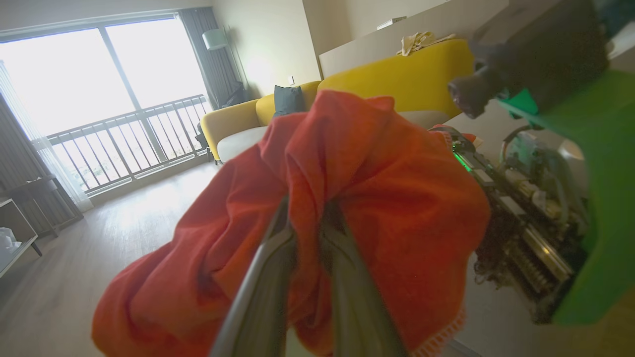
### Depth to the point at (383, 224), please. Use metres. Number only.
0.09

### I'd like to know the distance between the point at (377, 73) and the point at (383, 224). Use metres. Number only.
1.47

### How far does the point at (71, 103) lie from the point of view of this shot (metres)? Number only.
2.57

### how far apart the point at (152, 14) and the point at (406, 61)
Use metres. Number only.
3.28

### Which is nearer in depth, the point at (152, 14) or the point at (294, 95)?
point at (294, 95)

